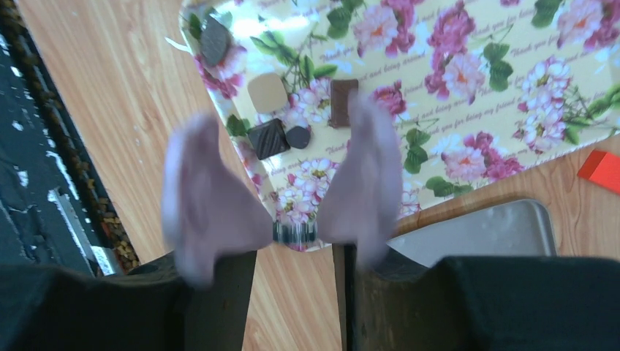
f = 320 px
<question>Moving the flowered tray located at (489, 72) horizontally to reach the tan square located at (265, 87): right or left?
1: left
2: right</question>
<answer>1</answer>
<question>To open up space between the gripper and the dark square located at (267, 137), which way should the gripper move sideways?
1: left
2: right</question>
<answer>2</answer>
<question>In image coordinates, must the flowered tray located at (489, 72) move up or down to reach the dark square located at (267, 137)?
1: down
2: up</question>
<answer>1</answer>
